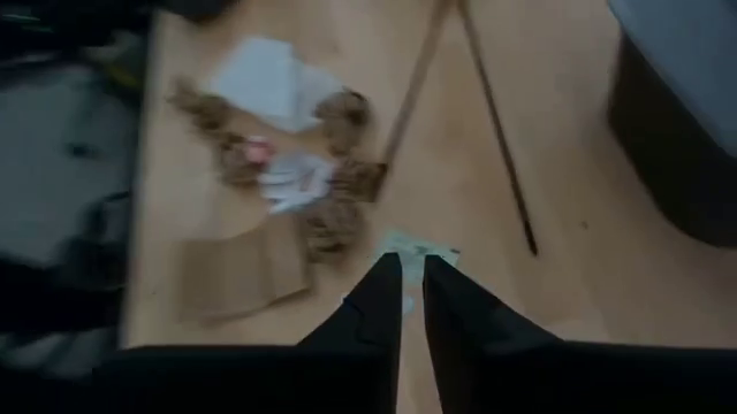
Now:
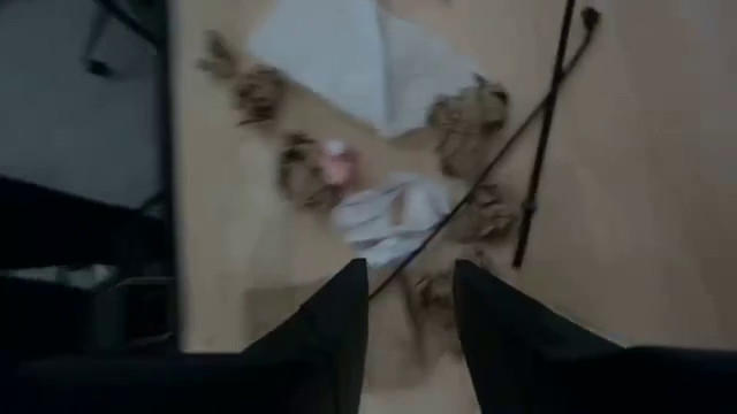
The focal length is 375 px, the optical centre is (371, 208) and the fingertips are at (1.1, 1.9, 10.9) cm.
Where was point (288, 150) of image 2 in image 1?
[225, 145]
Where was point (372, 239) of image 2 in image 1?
[279, 198]
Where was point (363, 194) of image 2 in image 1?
[275, 168]
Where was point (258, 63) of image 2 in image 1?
[211, 97]
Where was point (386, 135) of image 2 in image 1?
[291, 130]
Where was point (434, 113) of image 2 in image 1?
[318, 109]
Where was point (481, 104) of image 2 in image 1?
[344, 98]
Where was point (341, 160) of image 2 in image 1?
[259, 146]
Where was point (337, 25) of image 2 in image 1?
[266, 69]
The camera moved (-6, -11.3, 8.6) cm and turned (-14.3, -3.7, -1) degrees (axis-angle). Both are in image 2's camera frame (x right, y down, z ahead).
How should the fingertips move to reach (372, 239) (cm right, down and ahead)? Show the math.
Same point in image 1: (279, 198)
Lens distortion: small
Corrected for the turn = (279, 198) rotated by (14.3, 3.7, 1) degrees = (302, 101)
Parallax in y = 101 − 239 = -138 px
Pixels from centre = 101 − 208 = -107 px
Depth = (focal length × move down − pixels from centre × move ahead) ÷ parallax = (375 × (-11.3) − (-107) × 8.6) ÷ (-138) = (-4237.5 − (-920.2)) ÷ (-138) = -3317.3 ÷ (-138) = 24.0 cm
Right of the camera = (x − centre x) × depth ÷ focal length = (372 − 371) × 24.0 ÷ 375 = 0.1 cm
Down from the camera = (y − centre y) × depth ÷ focal length = (239 − 208) × 24.0 ÷ 375 = 2.0 cm
Offset = (right, down, depth) − fingertips = (0.1, 2.0, 24.0) − (1.1, 1.9, 10.9) = (-1.0, 0.1, 13.1) cm
Between the fingers? no
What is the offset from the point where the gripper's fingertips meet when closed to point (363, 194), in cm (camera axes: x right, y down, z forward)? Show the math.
Same point in image 1: (275, 168)
Lens distortion: small
Corrected for the turn = (275, 168) rotated by (14.3, 3.7, 1) degrees = (297, 68)
Parallax in y = 68 − 194 = -126 px
Pixels from centre = 68 − 208 = -140 px
Depth = (focal length × move down − pixels from centre × move ahead) ÷ parallax = (375 × (-11.3) − (-140) × 8.6) ÷ (-126) = (-4237.5 − (-1204)) ÷ (-126) = -3033.5 ÷ (-126) = 24.1 cm
Right of the camera = (x − centre x) × depth ÷ focal length = (363 − 371) × 24.1 ÷ 375 = -0.5 cm
Down from the camera = (y − centre y) × depth ÷ focal length = (194 − 208) × 24.1 ÷ 375 = -0.9 cm
Offset = (right, down, depth) − fingertips = (-0.5, -0.9, 24.1) − (1.1, 1.9, 10.9) = (-1.6, -2.8, 13.2) cm
Between the fingers? no
